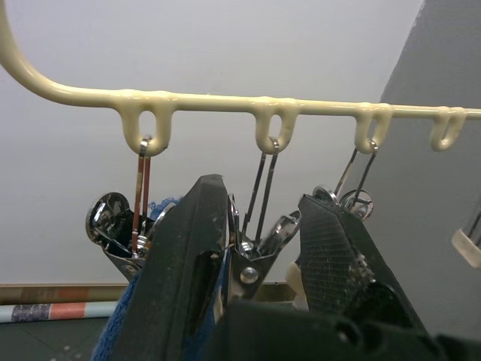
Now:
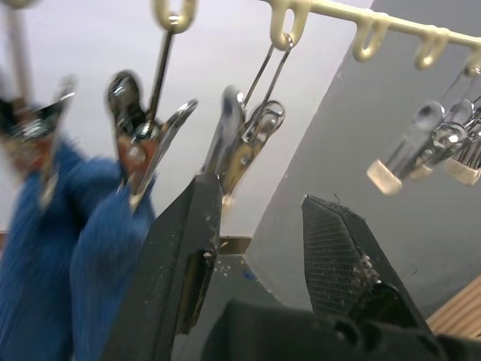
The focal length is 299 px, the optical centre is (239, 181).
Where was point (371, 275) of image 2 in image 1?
on the gripper
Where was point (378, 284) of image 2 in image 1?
on the gripper
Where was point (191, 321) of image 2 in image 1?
on the gripper
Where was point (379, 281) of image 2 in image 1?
on the gripper
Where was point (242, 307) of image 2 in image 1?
on the gripper
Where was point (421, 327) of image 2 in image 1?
on the gripper
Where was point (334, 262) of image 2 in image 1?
on the gripper
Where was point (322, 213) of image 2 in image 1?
on the gripper
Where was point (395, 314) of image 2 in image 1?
on the gripper
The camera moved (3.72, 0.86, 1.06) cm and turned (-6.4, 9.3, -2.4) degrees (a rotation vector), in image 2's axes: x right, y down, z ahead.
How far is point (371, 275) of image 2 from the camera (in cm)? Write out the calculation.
In image 1: it moves with the camera, so can't triangulate
Estimated depth ≈ 6.5 cm
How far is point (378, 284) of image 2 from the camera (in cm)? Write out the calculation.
In image 1: it moves with the camera, so can't triangulate
Estimated depth ≈ 6.3 cm
